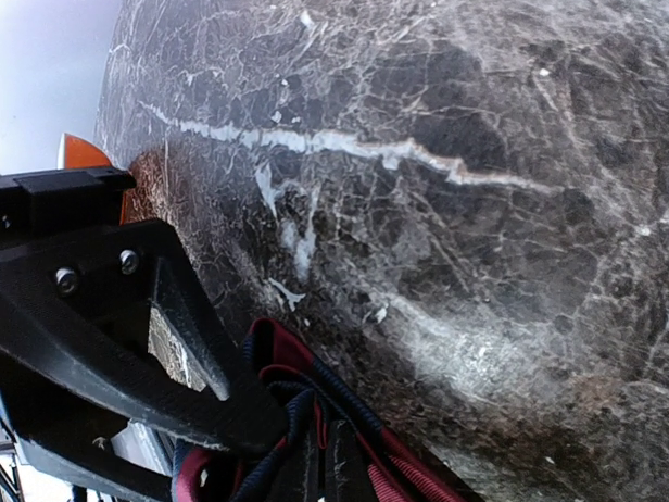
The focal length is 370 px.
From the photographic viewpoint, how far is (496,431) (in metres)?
0.066

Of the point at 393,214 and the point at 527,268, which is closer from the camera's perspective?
the point at 527,268

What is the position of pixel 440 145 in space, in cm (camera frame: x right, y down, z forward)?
(2.2, -2.2, 7.3)

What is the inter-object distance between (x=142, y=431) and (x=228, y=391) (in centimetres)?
29.2

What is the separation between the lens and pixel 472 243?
7.0 cm

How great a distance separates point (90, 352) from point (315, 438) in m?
0.056

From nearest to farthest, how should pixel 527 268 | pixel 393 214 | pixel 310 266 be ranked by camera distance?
1. pixel 527 268
2. pixel 393 214
3. pixel 310 266

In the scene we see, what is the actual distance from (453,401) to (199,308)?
69 mm

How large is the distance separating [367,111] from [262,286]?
6.8 cm

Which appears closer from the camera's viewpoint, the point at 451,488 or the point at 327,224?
the point at 451,488

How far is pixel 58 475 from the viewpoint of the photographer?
7.8cm

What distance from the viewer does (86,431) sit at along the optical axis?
0.088 m

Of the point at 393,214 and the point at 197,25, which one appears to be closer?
the point at 393,214

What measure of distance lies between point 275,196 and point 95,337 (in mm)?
69

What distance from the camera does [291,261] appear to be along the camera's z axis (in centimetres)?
11.2

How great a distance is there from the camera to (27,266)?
0.068m

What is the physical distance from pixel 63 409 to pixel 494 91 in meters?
0.147

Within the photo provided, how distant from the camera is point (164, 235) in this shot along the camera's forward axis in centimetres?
10.8

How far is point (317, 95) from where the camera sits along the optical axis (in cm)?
9.9

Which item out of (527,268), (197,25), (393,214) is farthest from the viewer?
(197,25)

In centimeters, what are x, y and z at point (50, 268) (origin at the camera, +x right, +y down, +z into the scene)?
(-7.0, 0.5, 7.4)

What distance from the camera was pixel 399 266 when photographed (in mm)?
83

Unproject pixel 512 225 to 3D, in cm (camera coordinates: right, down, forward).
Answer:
(3.3, -0.5, 6.4)
